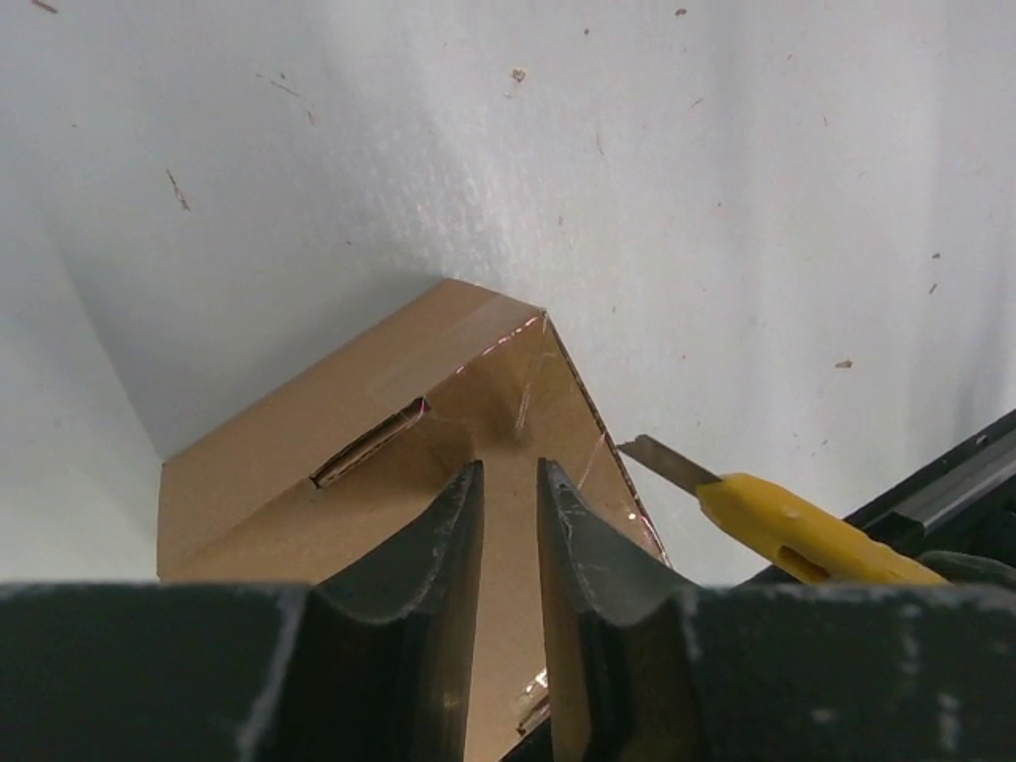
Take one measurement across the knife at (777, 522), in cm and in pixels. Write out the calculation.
Real size: about 1.3 cm
Edges: (761, 555), (793, 493)
Size in the image = sqrt((793 - 761)^2 + (555 - 493)^2) = 70 px
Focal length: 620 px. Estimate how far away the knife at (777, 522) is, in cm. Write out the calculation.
Depth = focal length * real size / size in the image = 620 * 1.3 / 70 = 11.5 cm
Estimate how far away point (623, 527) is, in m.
0.17
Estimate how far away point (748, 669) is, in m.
0.03
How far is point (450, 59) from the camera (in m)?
0.18
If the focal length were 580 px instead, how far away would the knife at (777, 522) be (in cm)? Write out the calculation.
Depth = focal length * real size / size in the image = 580 * 1.3 / 70 = 10.8 cm
